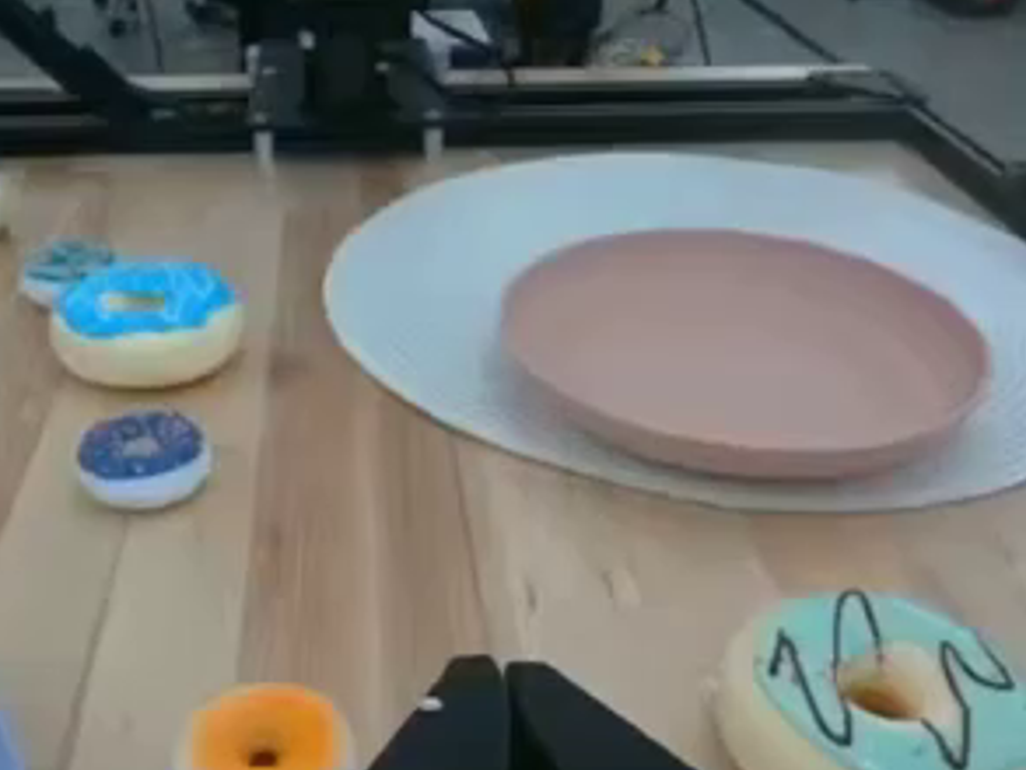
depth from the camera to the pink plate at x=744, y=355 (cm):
48.3
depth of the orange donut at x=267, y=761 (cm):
30.0
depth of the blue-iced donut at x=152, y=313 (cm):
47.7
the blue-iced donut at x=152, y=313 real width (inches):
3.0
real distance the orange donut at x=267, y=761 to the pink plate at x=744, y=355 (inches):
11.4
